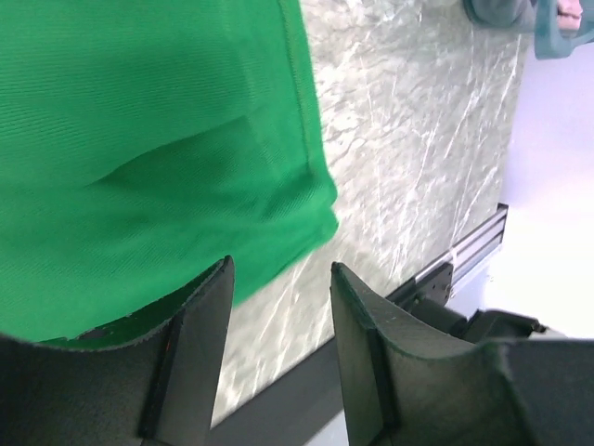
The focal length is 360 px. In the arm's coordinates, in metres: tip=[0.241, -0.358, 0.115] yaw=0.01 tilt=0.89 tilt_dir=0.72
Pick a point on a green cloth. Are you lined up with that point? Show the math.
Green cloth: at (161, 153)
Spot straight below the gripper: (183, 217)
Offset right in the image ≈ -0.008 m
Offset up in the image ≈ 0.037 m
Image right, in the arm's axes = (cos(yaw), sin(yaw)) = (cos(0.01), sin(0.01)) = (1.000, 0.010)
Image up, in the arm's axes = (-sin(yaw), cos(yaw)) = (-0.010, 1.000)
Move = offset right × image right + offset up × image up = -0.008 × (1.000, 0.010) + 0.037 × (-0.010, 1.000) = (-0.008, 0.037) m
New position = tip + move = (0.241, -0.358) + (-0.008, 0.037) = (0.233, -0.321) m
Distance to move = √((-0.008)² + 0.037²) = 0.038 m
Lined up (within 0.02 m)? 0.038 ≥ 0.02, so no
